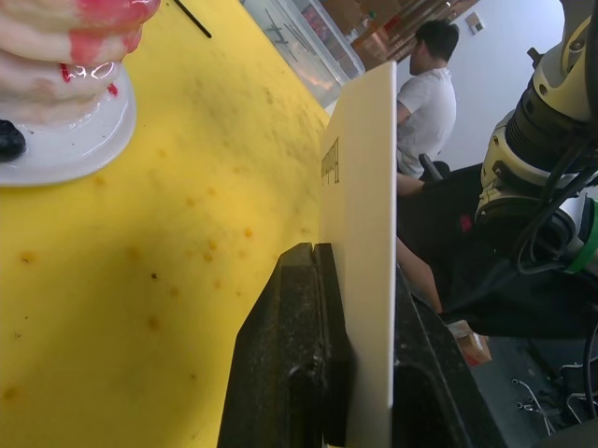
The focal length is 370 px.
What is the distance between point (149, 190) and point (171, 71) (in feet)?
0.334

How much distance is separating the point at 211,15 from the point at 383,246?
339 mm

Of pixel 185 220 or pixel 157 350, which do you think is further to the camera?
pixel 185 220

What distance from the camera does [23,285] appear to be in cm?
10.6

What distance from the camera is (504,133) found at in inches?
9.48

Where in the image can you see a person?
[425, 84]

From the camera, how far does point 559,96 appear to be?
19.6 cm

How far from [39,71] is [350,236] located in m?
0.106

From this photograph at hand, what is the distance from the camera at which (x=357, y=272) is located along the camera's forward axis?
0.061 metres

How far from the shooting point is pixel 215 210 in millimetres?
193

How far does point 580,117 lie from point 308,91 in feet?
0.947

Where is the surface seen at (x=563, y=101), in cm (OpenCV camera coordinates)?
(14.2, -6.4, 19.6)

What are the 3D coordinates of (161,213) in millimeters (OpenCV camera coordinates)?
(-60, -4, 161)

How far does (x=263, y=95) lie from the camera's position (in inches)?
12.67

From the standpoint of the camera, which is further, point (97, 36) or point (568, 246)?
point (568, 246)

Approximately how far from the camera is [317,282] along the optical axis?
2.76 inches

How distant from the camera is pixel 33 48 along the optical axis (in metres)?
0.098

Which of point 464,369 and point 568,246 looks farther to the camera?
point 568,246
